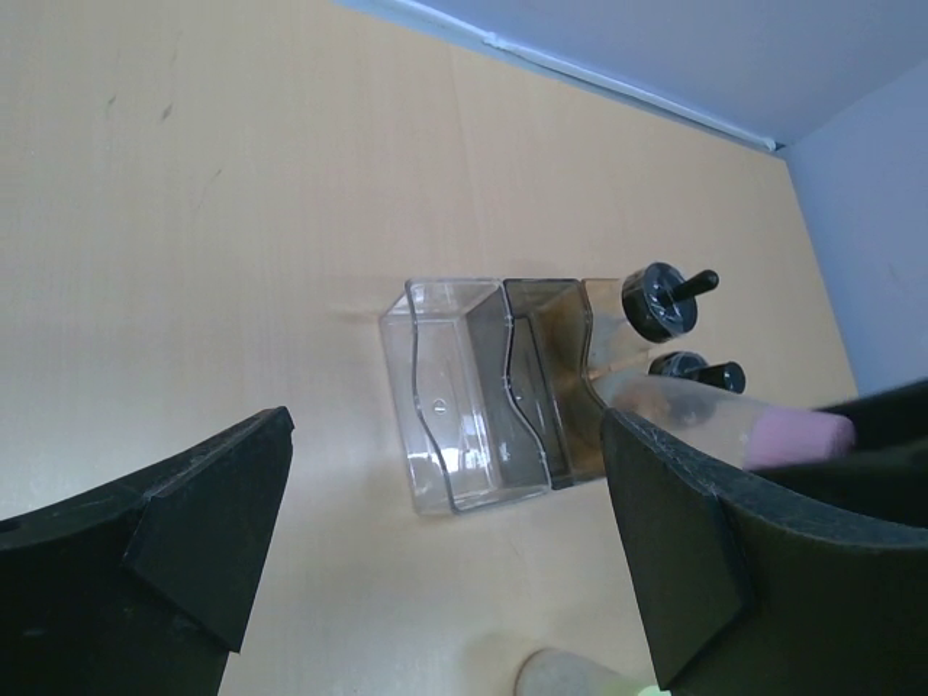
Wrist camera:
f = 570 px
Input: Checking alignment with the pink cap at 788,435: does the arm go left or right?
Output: Right
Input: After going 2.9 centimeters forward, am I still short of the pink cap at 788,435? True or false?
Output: True
